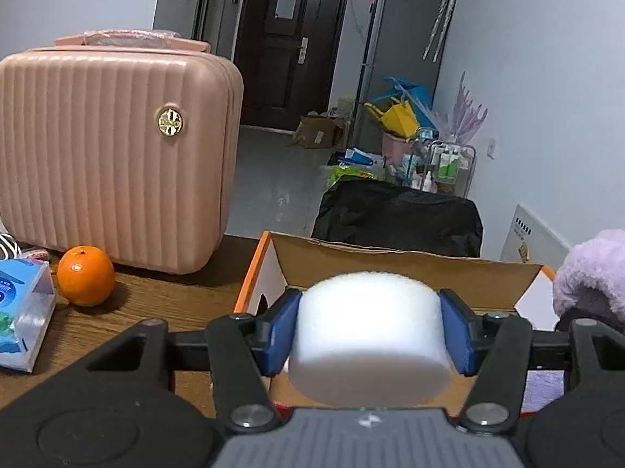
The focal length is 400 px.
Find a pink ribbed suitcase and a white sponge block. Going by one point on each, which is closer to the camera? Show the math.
Pink ribbed suitcase: at (114, 146), depth ~ 33.2 cm
White sponge block: at (368, 346), depth ~ 11.0 cm
Compare the depths: 11.0 < 33.2
Closer to the camera: white sponge block
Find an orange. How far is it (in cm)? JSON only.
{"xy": [87, 275], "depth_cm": 30.4}
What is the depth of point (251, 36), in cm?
420.2
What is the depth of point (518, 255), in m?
1.42
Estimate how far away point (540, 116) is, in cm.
142.9
